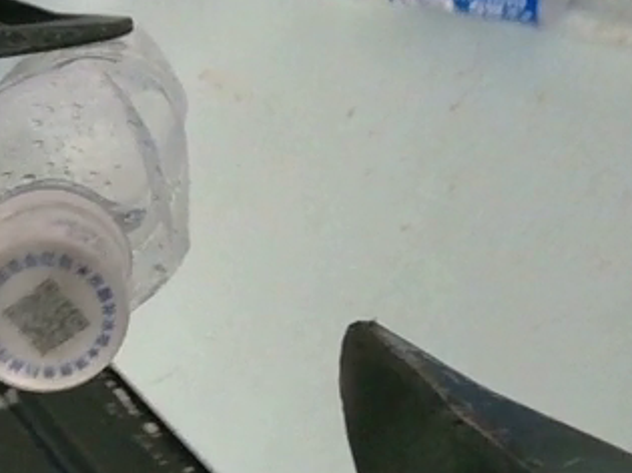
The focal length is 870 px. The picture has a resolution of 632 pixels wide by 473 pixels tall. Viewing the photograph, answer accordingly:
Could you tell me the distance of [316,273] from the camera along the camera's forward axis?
45.0 centimetres

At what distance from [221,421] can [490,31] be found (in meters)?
0.235

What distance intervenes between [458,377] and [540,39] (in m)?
0.341

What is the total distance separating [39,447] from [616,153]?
0.338 m

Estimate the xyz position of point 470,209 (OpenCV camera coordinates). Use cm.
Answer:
(6.9, -1.3, 42.7)

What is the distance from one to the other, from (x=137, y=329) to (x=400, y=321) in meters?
0.150

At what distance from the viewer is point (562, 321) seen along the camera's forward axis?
402mm

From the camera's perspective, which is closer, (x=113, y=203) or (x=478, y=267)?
(x=113, y=203)

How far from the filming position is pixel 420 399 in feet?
0.372

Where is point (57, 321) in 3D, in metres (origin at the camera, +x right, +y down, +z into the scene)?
(-0.044, 0.014, 0.141)

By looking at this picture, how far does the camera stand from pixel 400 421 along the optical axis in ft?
0.396

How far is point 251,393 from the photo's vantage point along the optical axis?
448 millimetres

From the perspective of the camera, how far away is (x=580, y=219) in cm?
40.8

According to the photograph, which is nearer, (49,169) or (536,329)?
(49,169)

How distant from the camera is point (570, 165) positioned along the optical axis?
0.415 meters

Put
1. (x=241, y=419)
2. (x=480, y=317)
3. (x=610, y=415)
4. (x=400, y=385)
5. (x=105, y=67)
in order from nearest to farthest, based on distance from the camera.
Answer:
(x=400, y=385) < (x=105, y=67) < (x=610, y=415) < (x=480, y=317) < (x=241, y=419)

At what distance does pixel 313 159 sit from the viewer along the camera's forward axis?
1.519ft

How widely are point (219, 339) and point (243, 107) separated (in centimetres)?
13.0

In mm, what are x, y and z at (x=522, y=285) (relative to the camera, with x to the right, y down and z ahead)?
(88, 22, 411)

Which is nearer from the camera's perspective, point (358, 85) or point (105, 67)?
point (105, 67)

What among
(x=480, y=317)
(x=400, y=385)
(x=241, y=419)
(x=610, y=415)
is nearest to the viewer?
(x=400, y=385)

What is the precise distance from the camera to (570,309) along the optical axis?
40.2cm

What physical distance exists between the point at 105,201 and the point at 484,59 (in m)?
0.309
